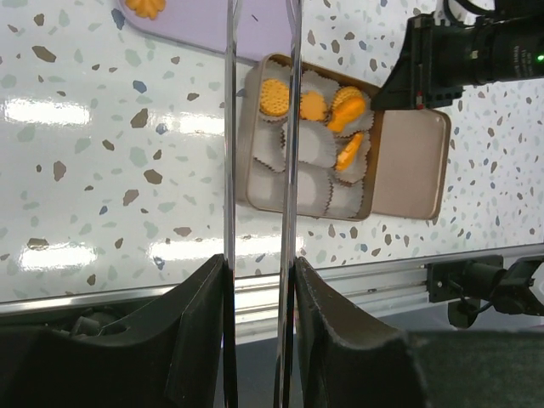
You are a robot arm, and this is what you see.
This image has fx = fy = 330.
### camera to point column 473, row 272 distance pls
58.2 cm.

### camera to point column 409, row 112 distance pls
53.6 cm.

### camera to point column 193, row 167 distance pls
40.4 cm.

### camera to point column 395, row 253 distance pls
55.0 cm.

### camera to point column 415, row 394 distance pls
3.0 cm.

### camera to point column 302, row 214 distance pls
46.3 cm.

